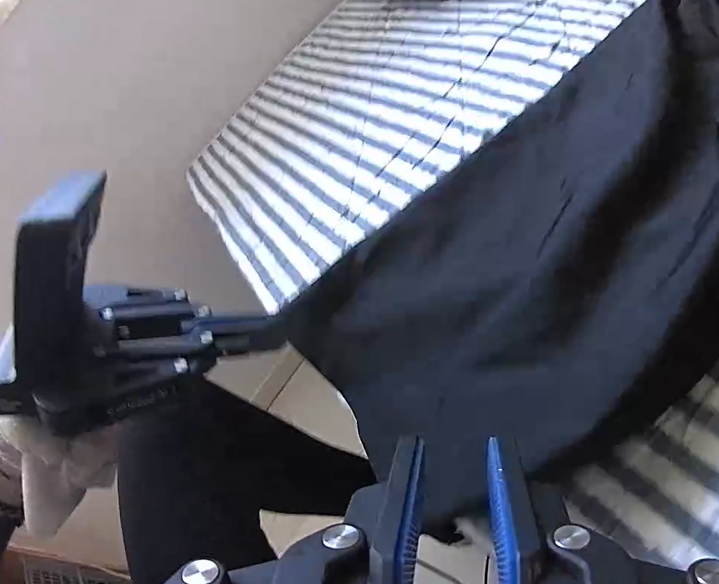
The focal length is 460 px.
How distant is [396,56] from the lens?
1.500 feet

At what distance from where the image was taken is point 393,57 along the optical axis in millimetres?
460

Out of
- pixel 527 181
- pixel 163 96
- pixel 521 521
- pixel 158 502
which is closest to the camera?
pixel 521 521

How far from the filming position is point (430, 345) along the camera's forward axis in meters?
0.258

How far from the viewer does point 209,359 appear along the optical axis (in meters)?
0.265

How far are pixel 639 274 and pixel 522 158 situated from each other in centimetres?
12.0

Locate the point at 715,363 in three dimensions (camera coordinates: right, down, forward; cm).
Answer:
(15.8, 3.0, 15.9)

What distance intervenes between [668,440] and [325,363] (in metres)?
0.213

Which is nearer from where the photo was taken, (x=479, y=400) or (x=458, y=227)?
(x=479, y=400)

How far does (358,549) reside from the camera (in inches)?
3.02

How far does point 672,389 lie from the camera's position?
0.540 ft

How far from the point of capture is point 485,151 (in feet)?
0.977

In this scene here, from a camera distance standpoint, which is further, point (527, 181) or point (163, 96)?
point (163, 96)

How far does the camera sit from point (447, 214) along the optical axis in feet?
0.959

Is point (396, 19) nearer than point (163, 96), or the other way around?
point (396, 19)

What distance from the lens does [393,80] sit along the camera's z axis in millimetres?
433

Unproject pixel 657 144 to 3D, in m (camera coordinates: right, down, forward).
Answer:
(0.167, -0.091, 0.215)

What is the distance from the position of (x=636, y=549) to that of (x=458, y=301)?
0.528ft

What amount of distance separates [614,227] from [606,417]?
0.104 meters

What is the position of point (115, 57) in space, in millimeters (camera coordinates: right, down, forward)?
(-385, -352, 559)

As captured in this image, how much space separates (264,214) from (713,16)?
0.443 m

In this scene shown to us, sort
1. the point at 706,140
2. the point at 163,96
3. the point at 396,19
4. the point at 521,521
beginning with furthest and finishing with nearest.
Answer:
the point at 163,96 > the point at 396,19 > the point at 706,140 > the point at 521,521

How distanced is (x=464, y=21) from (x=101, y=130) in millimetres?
552
